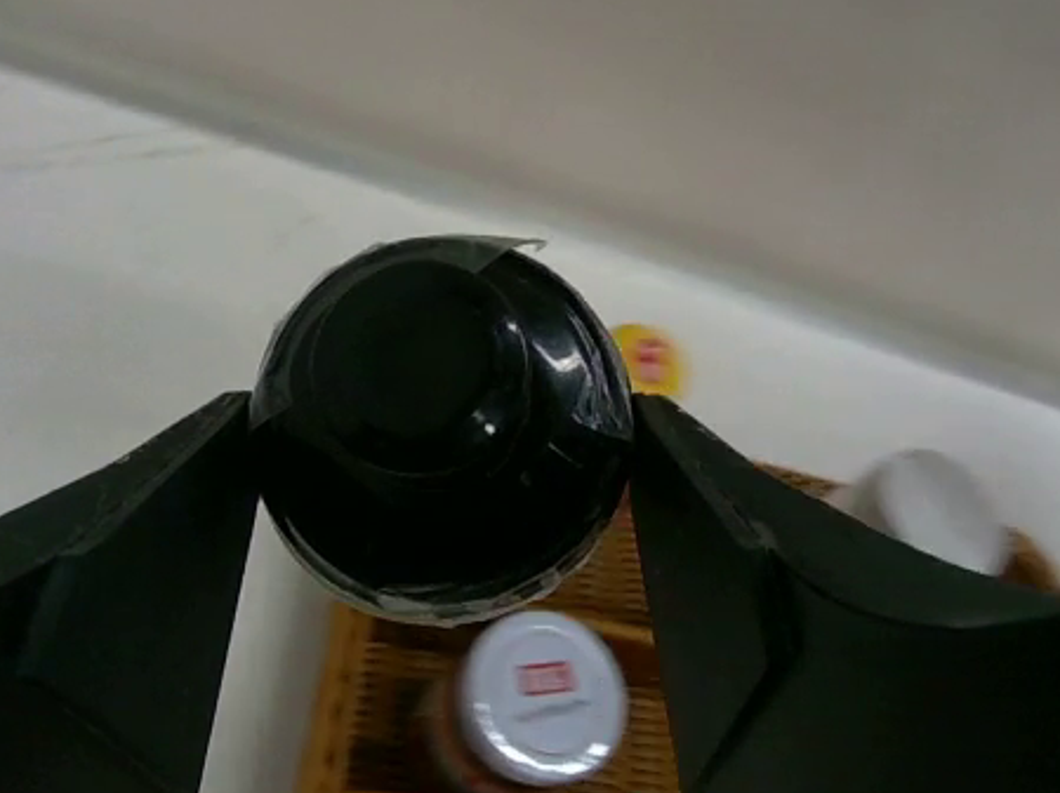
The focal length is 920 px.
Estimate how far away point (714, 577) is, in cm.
9.4
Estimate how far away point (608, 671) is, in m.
0.353
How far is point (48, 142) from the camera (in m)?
0.550
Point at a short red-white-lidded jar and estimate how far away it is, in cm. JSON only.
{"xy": [540, 697], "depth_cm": 34.0}
